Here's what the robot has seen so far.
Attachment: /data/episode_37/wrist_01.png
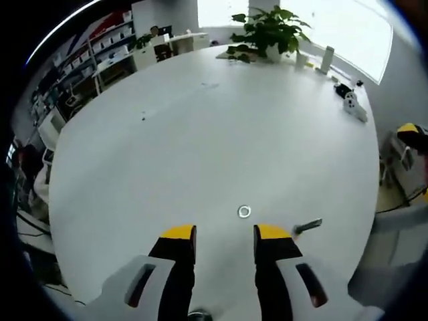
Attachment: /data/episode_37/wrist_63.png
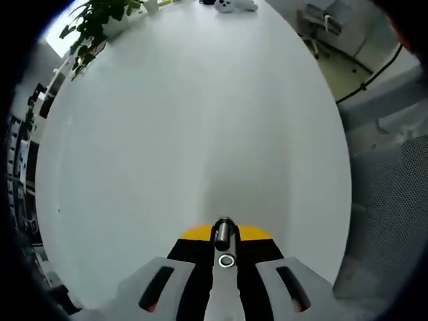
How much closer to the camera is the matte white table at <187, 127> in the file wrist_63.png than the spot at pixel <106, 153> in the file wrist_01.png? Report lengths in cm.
11.0
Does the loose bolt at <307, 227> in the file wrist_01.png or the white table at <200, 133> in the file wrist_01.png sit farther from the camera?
white table
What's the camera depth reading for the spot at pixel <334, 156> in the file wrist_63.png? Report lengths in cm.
14.3
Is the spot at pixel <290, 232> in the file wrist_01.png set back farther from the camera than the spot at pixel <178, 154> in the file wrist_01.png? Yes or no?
No
